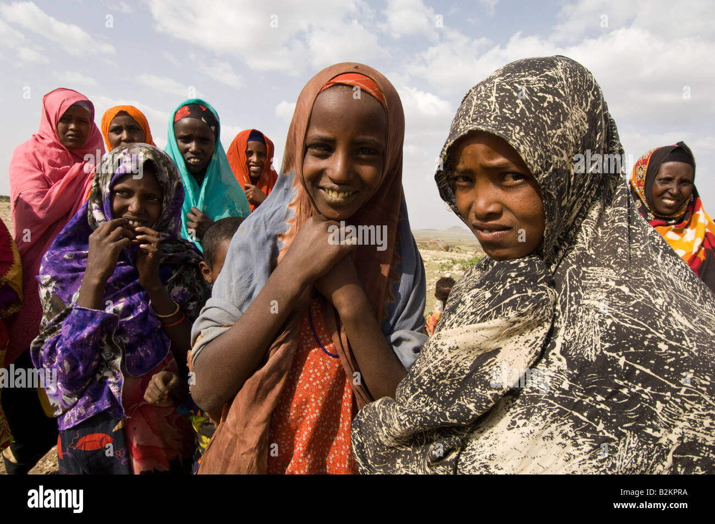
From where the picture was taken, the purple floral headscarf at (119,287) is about 41.7 inches away.
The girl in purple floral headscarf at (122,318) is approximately 12.2 inches in width.
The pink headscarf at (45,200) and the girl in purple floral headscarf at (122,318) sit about 36.7 inches from each other.
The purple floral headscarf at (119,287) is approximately 13.9 inches in width.
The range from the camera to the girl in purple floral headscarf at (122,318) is 40.4 inches.
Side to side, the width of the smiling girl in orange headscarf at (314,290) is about 12.8 inches.
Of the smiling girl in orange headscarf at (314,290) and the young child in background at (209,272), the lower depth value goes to the smiling girl in orange headscarf.
